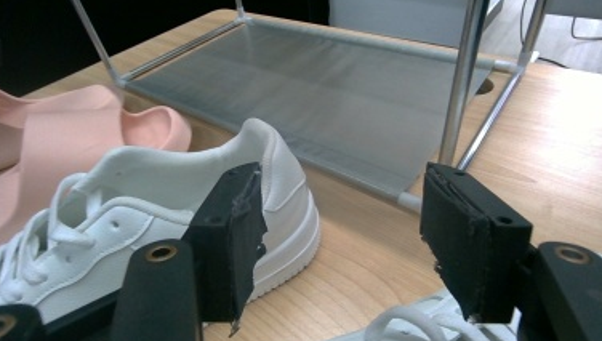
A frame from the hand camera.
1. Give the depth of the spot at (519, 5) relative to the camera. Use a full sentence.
The distance between the lens and the spot at (519, 5) is 210.0 cm.
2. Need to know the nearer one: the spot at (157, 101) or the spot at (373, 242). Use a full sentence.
Comparing the spot at (157, 101) and the spot at (373, 242), the smaller distance from the camera belongs to the spot at (373, 242).
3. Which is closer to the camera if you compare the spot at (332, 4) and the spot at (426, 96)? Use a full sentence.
Of the spot at (332, 4) and the spot at (426, 96), the one in front from the camera's view is the spot at (426, 96).
